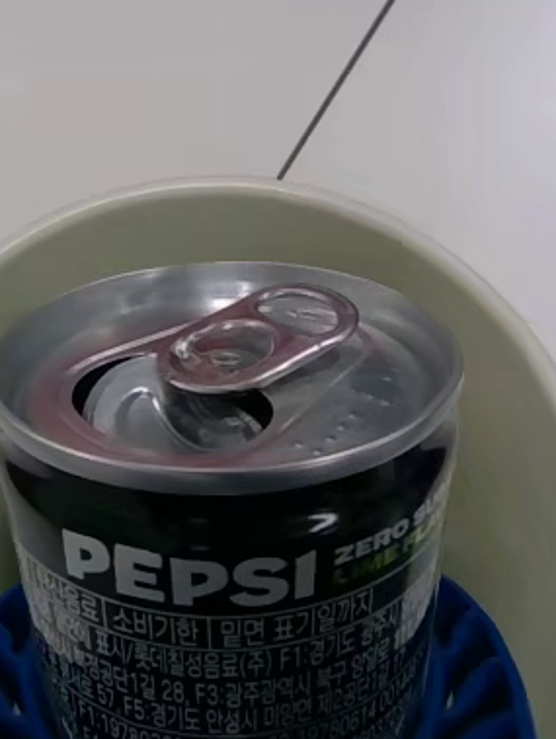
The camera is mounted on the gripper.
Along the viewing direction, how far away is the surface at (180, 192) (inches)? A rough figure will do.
Around 9 in.
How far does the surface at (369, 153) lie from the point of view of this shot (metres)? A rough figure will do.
Around 0.49 m.
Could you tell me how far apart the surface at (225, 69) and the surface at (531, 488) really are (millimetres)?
Around 381 mm.
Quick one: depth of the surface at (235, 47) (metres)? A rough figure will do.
Around 0.51 m.
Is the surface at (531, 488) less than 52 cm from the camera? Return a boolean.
True
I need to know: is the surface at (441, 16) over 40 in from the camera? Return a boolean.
False
